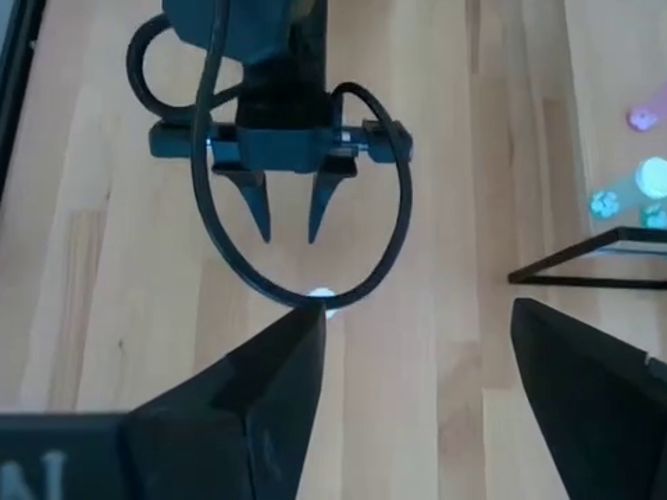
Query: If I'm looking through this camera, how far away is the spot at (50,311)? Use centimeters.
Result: 43.6 cm
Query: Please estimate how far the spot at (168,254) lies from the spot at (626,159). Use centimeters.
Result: 42.5 cm
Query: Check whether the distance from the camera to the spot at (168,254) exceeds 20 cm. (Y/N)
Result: Y
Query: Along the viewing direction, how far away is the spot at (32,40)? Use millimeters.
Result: 500 mm
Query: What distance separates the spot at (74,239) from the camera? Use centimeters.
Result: 45.3 cm
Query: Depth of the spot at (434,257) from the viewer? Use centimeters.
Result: 47.5 cm
